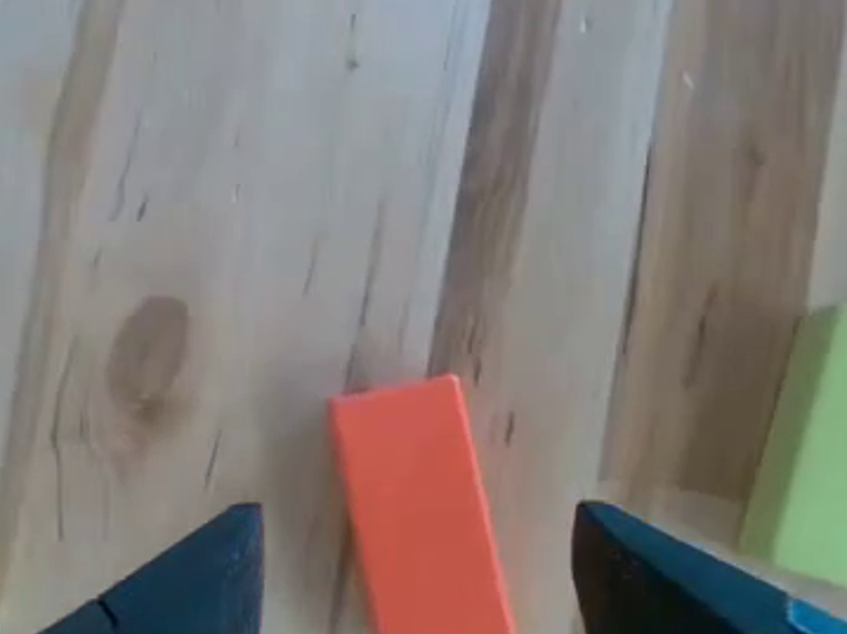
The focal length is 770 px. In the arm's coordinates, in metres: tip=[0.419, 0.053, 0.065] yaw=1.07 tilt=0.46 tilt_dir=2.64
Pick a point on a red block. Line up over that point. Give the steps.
Red block: pixel (421, 522)
Spot straight below the gripper: (402, 514)
Error right in the picture: about 0.004 m
Error up in the picture: about -0.001 m
Picture right, in the arm's axes = (cos(yaw), sin(yaw)) = (cos(1.07), sin(1.07)) = (0.480, 0.877)
Picture up, in the arm's axes = (-sin(yaw), cos(yaw)) = (-0.877, 0.480)
Move = error right * picture right + error up * picture up = 0.004 * (0.480, 0.877) + (-0.001) * (-0.877, 0.480) = (0.003, 0.003) m
New position = tip + move = (0.419, 0.053) + (0.003, 0.003) = (0.422, 0.056) m
Distance to move = sqrt(0.003^2 + 0.003^2) = 0.004 m
Lined up before moving (within 0.02 m)? 0.004 < 0.02, so yes
